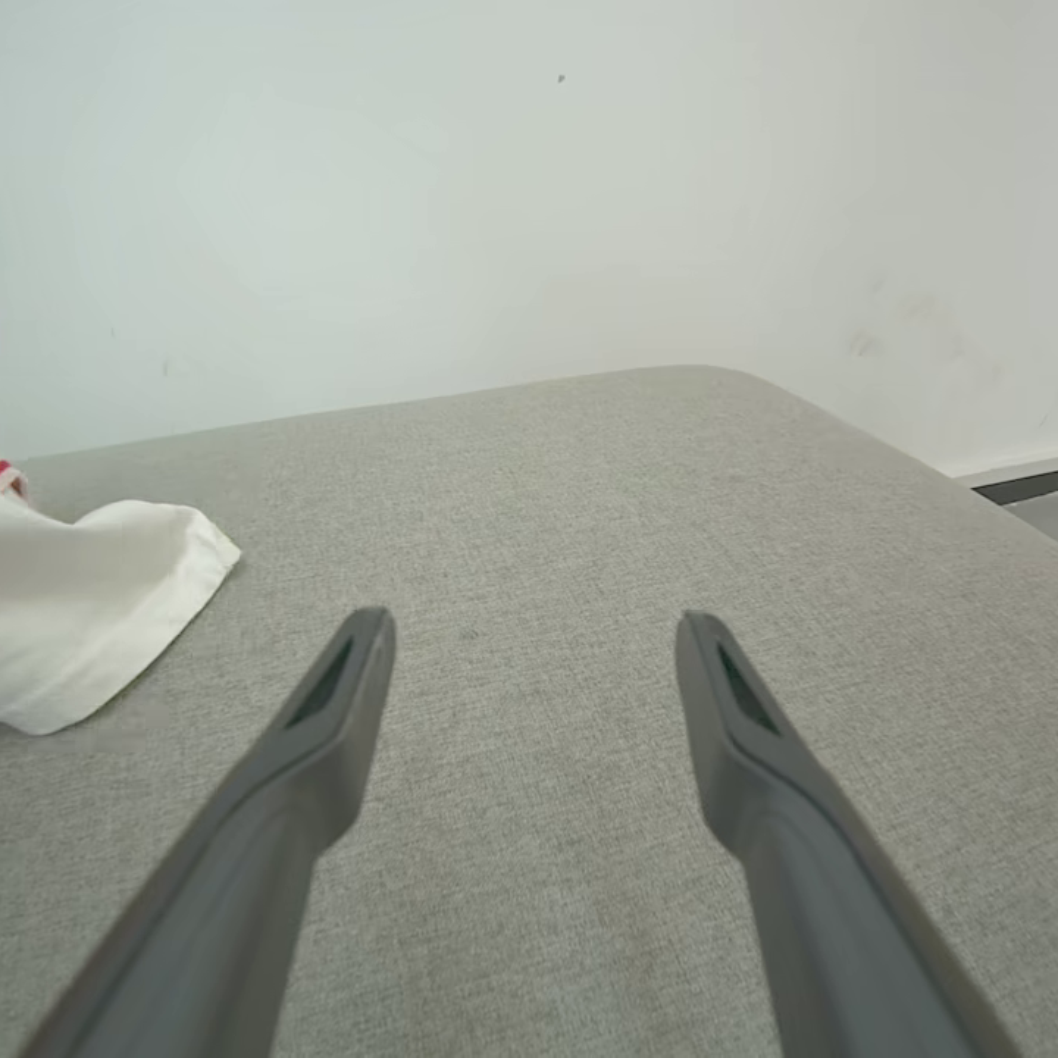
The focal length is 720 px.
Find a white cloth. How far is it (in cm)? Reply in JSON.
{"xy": [33, 604], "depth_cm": 21.9}
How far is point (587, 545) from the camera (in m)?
0.303
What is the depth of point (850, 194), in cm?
70.7
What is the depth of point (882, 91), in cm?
66.5
